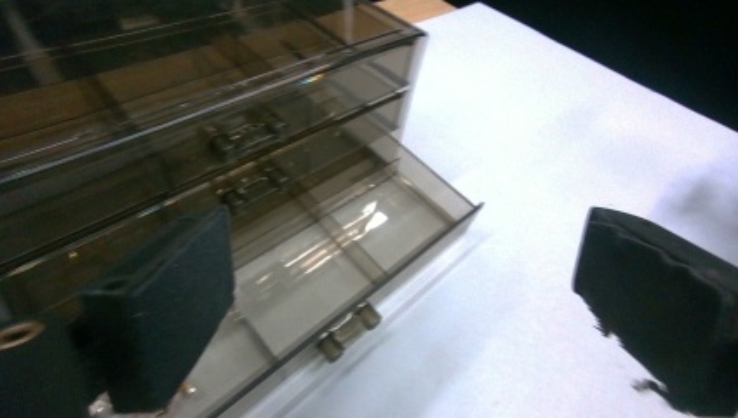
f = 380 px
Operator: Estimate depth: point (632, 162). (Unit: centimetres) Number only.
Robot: 34.0
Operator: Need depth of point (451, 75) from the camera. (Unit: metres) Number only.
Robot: 0.389
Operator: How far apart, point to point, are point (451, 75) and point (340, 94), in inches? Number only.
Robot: 9.1
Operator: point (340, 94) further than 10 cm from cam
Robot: yes
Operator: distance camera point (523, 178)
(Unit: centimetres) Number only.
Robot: 30.4
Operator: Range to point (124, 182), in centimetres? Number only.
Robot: 13.9
